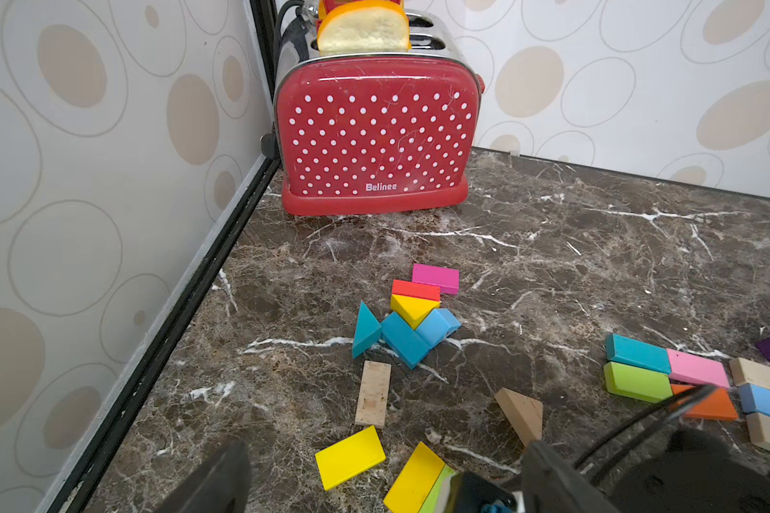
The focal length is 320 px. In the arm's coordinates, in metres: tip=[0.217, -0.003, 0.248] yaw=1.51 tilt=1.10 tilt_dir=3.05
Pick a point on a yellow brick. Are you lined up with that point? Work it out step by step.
Yellow brick: at (357, 453)
Where the gripper would land if it went straight down: (365, 503)
Gap right in the picture ≈ -0.009 m
Gap up in the picture ≈ 0.036 m
Picture right, in the arm's axes = (cos(yaw), sin(yaw)) = (cos(1.51), sin(1.51)) = (0.061, 0.998)
Picture up, in the arm's axes = (-sin(yaw), cos(yaw)) = (-0.998, 0.061)
Move = gap right × picture right + gap up × picture up = -0.009 × (0.061, 0.998) + 0.036 × (-0.998, 0.061) = (-0.036, -0.007) m
New position = tip + move = (0.217, -0.003) + (-0.036, -0.007) = (0.181, -0.010) m
Length of the move = √((-0.036)² + (-0.007)²) = 0.037 m
Lined up (within 0.02 m)? 0.037 ≥ 0.02, so no
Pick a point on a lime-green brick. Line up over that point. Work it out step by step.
Lime-green brick: at (630, 381)
Where the gripper would land if it went straight down: (365, 503)
Gap right in the picture ≈ 0.285 m
Gap up in the picture ≈ 0.103 m
Picture right, in the arm's axes = (cos(yaw), sin(yaw)) = (cos(1.51), sin(1.51)) = (0.061, 0.998)
Picture up, in the arm's axes = (-sin(yaw), cos(yaw)) = (-0.998, 0.061)
Move = gap right × picture right + gap up × picture up = 0.285 × (0.061, 0.998) + 0.103 × (-0.998, 0.061) = (-0.085, 0.291) m
New position = tip + move = (0.217, -0.003) + (-0.085, 0.291) = (0.132, 0.288) m
Length of the move = √((-0.085)² + 0.291²) = 0.303 m
Lined up to begin with (within 0.02 m)? 0.303 ≥ 0.02, so no
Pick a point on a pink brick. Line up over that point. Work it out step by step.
Pink brick: at (690, 369)
Where the gripper would land if it went straight down: (365, 503)
Gap right in the picture ≈ 0.364 m
Gap up in the picture ≈ 0.117 m
Picture right, in the arm's axes = (cos(yaw), sin(yaw)) = (cos(1.51), sin(1.51)) = (0.061, 0.998)
Picture up, in the arm's axes = (-sin(yaw), cos(yaw)) = (-0.998, 0.061)
Move = gap right × picture right + gap up × picture up = 0.364 × (0.061, 0.998) + 0.117 × (-0.998, 0.061) = (-0.095, 0.370) m
New position = tip + move = (0.217, -0.003) + (-0.095, 0.370) = (0.122, 0.367) m
Length of the move = √((-0.095)² + 0.370²) = 0.382 m
Lined up to begin with (within 0.02 m)? 0.382 ≥ 0.02, so no
